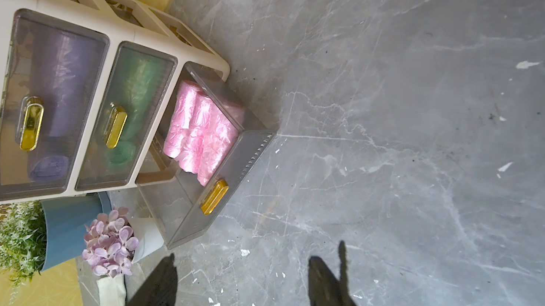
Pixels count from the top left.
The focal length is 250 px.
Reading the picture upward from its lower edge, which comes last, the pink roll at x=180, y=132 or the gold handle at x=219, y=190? the pink roll
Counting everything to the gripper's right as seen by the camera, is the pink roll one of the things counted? no
